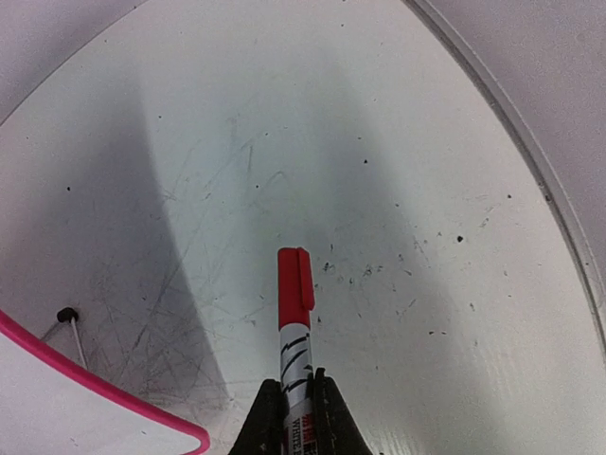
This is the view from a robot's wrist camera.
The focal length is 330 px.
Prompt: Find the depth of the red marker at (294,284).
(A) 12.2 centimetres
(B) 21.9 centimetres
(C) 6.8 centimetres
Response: (A) 12.2 centimetres

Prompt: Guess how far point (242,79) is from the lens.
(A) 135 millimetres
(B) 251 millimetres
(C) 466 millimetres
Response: (B) 251 millimetres

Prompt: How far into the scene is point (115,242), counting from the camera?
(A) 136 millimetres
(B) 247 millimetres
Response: (B) 247 millimetres

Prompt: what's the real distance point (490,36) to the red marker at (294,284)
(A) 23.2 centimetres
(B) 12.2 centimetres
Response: (A) 23.2 centimetres

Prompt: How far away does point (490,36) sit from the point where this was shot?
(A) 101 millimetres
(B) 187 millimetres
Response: (B) 187 millimetres

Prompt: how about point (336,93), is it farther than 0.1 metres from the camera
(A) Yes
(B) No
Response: (A) Yes

